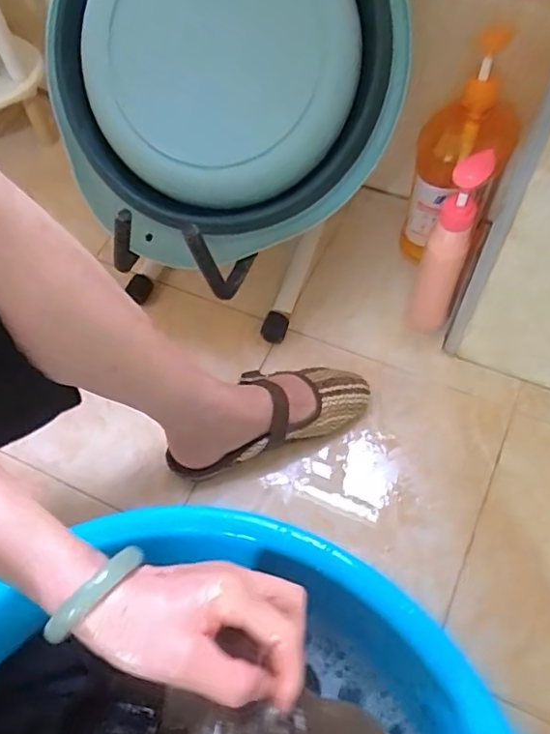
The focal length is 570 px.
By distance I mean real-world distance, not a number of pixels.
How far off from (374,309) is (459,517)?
0.918 ft

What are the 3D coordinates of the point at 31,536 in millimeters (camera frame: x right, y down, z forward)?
(-135, 94, 313)

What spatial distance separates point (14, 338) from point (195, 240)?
0.22 meters

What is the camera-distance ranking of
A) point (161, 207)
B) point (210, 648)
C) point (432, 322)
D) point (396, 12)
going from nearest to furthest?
point (210, 648) < point (396, 12) < point (161, 207) < point (432, 322)

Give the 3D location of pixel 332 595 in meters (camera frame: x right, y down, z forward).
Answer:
(0.045, 0.181, 0.450)

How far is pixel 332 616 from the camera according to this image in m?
0.47

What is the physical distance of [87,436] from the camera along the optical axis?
69.4 centimetres

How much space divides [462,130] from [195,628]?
0.57m

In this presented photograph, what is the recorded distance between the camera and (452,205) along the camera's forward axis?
618mm

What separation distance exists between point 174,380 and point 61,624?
262mm

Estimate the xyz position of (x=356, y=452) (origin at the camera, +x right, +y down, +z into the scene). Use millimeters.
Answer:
(93, 99, 662)

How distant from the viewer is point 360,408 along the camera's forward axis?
671mm

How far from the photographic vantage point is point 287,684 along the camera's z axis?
12.38 inches

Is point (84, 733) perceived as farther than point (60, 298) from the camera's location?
Yes

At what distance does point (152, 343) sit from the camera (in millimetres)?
508

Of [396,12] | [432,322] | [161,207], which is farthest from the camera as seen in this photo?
[432,322]

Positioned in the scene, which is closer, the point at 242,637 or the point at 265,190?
the point at 242,637

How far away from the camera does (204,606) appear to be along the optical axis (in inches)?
12.30

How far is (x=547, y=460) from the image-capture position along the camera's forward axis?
0.64 meters

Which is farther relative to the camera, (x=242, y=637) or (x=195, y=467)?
(x=195, y=467)

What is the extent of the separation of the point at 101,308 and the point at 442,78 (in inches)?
20.75

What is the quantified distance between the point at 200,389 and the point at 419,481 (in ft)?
0.89

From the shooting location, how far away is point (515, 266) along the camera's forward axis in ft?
1.86
